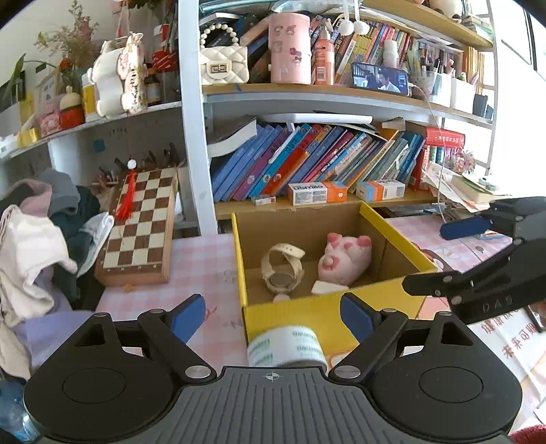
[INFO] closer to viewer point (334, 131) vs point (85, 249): point (85, 249)
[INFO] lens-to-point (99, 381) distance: 4.7 centimeters
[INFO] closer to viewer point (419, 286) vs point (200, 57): point (419, 286)
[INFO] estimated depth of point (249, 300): 39.8 centimeters
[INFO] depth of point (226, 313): 37.5 centimeters
